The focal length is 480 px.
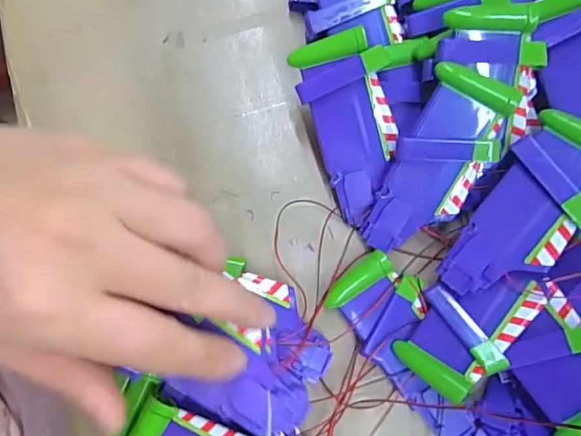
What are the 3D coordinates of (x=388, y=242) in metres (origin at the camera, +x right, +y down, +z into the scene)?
(0.048, 0.012, 0.237)

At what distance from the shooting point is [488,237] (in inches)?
8.64

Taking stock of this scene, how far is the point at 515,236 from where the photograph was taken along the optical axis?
21.5 centimetres

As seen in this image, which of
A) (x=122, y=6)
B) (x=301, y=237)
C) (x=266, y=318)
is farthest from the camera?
(x=122, y=6)

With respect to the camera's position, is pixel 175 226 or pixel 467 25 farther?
pixel 467 25

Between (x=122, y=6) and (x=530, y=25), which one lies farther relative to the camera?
(x=122, y=6)

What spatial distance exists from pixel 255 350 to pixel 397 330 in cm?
7.2

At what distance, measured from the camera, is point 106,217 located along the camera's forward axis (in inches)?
5.77

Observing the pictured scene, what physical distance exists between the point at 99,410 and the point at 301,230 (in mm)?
128

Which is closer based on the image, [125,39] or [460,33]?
[460,33]

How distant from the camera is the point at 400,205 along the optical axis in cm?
23.0

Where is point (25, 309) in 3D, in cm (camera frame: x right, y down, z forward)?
(-7.3, 2.5, 12.9)

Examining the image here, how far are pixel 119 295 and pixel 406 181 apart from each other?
14.0 cm

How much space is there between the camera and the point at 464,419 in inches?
8.84

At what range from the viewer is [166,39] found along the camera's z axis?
26.8 cm

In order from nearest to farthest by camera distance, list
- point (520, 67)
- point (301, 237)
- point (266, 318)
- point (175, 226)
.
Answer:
1. point (175, 226)
2. point (266, 318)
3. point (520, 67)
4. point (301, 237)

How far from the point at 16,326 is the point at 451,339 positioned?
17.5cm

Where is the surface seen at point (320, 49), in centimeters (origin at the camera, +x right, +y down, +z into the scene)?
(1.4, -8.0, 22.6)

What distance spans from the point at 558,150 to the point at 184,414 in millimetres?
198

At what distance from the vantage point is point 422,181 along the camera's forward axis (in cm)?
22.5

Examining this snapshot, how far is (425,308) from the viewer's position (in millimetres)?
230

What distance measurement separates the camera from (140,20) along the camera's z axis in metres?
0.271

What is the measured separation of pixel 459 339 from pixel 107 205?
0.160 m
